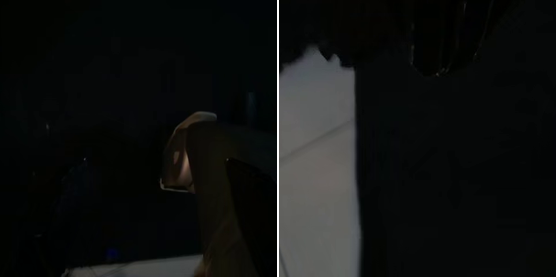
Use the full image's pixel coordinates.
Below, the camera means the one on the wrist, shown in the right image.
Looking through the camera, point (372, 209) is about 495 millimetres away.
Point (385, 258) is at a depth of 475 millimetres.
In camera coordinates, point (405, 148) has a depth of 503 millimetres.
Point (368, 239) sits 488 millimetres from the camera.
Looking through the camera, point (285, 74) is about 513 millimetres away.
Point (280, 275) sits 513 millimetres from the camera.
